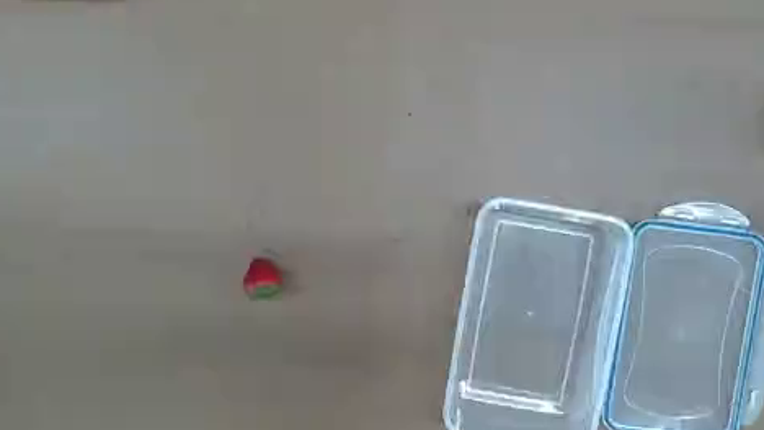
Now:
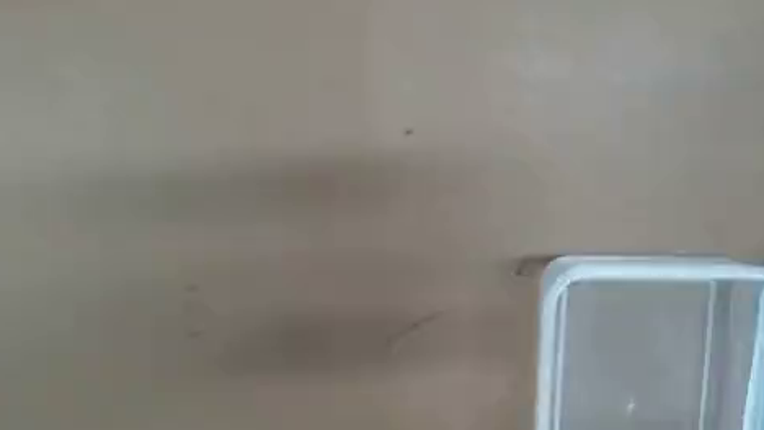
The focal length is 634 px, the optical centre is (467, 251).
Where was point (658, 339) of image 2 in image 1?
[551, 271]
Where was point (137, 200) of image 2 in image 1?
[230, 135]
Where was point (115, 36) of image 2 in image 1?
[236, 32]
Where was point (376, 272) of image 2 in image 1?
[374, 201]
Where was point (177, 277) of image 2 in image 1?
[246, 187]
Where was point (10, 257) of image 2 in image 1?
[141, 160]
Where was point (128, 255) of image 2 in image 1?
[217, 169]
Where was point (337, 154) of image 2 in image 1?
[361, 123]
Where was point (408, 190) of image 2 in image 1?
[403, 152]
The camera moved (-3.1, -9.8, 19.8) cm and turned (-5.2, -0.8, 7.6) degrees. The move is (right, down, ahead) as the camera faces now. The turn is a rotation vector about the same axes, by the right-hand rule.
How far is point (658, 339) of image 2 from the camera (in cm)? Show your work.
Same point in image 1: (551, 271)
Lens distortion: small
Corrected for the turn = (551, 271) rotated by (5.2, 0.8, -7.6) degrees = (558, 202)
Parallax in y = 202 - 339 = -137 px
Pixels from centre = 202 - 251 = -49 px
Depth = (focal length * move down - pixels from centre * move ahead) / parallax = (634 * (-9.8) - (-49) * 19.8) / (-137) = (-6213.2 - (-970.2)) / (-137) = -5243 / (-137) = 38.3 cm
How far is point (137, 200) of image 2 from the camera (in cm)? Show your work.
Same point in image 1: (230, 135)
Lens distortion: small
Corrected for the turn = (230, 135) rotated by (5.2, 0.8, -7.6) degrees = (218, 108)
Parallax in y = 108 - 200 = -92 px
Pixels from centre = 108 - 251 = -143 px
Depth = (focal length * move down - pixels from centre * move ahead) / parallax = (634 * (-9.8) - (-143) * 19.8) / (-92) = (-6213.2 - (-2831.4)) / (-92) = -3381.8 / (-92) = 36.8 cm
